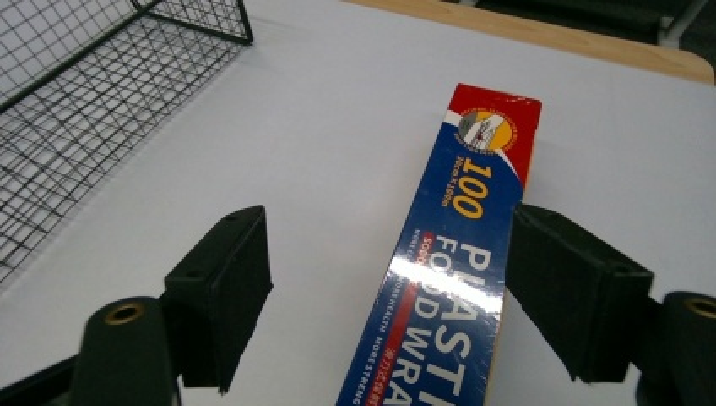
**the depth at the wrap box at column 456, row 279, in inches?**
6.4

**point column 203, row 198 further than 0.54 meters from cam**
no

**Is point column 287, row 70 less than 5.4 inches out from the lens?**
no

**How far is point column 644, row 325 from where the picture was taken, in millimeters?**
65

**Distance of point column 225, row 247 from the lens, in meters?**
0.074

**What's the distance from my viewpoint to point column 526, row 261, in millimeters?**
87

